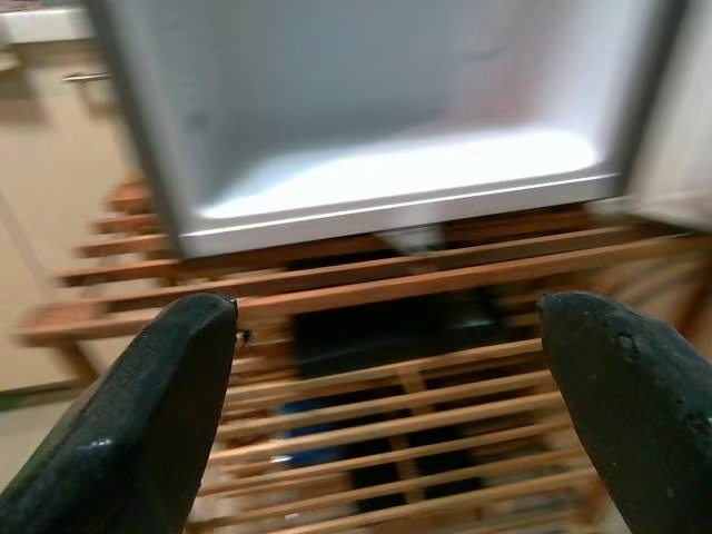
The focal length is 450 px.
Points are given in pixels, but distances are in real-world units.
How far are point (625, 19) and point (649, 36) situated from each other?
23 millimetres

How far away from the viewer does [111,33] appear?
29.8 centimetres

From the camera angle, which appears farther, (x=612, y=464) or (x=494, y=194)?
(x=494, y=194)

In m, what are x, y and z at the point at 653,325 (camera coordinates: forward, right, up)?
(0.073, 0.049, -0.011)

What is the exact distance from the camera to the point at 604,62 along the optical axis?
36.2cm

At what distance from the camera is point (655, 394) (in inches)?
2.56

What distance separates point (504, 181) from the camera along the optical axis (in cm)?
38.8

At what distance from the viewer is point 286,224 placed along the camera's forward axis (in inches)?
15.09

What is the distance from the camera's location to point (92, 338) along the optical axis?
1.106 ft

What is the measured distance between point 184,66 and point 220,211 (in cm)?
11.6

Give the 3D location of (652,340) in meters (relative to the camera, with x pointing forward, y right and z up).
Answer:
(0.069, 0.046, -0.013)

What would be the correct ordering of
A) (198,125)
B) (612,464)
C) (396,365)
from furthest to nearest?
(396,365)
(198,125)
(612,464)

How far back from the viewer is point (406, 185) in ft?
1.297

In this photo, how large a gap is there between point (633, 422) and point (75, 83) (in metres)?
0.852

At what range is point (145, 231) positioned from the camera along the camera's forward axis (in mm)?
439

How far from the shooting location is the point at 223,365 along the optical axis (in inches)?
3.54

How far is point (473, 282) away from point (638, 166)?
0.181m

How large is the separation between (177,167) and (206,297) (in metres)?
0.302

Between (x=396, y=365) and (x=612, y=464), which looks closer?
(x=612, y=464)

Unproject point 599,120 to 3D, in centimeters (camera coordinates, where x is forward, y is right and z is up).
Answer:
(38.6, 21.1, 11.9)

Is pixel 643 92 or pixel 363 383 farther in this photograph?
pixel 363 383

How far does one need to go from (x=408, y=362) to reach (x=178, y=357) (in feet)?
1.361

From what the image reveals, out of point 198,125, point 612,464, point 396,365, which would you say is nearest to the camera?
point 612,464
